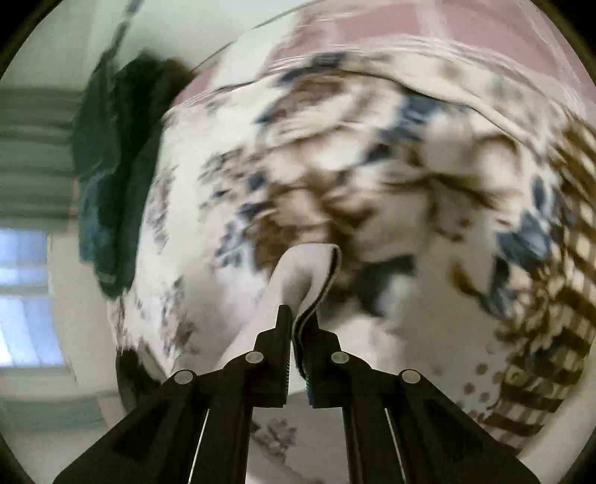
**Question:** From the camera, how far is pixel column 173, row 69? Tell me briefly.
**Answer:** It's 0.470 meters away.

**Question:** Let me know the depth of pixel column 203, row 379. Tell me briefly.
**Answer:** It's about 0.067 meters away.

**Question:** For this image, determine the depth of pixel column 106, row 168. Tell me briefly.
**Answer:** The camera is 0.393 meters from pixel column 106, row 168.

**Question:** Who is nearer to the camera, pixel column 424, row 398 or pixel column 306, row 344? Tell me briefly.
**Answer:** Pixel column 424, row 398 is closest.

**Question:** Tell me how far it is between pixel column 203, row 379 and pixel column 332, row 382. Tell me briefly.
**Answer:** I get 0.045 meters.

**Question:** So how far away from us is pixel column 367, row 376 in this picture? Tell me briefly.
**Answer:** About 0.064 meters.

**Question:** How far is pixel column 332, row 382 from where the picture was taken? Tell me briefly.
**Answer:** Somewhere near 0.067 meters.

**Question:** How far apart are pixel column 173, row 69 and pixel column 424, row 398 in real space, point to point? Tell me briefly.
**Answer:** 0.833 meters

